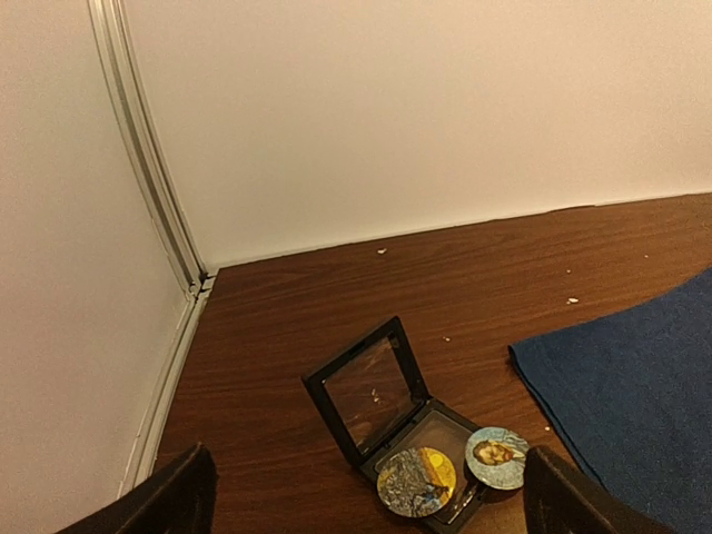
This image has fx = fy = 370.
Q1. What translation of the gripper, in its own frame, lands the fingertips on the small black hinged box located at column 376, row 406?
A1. Right: 5 millimetres, down: 73 millimetres and forward: 102 millimetres

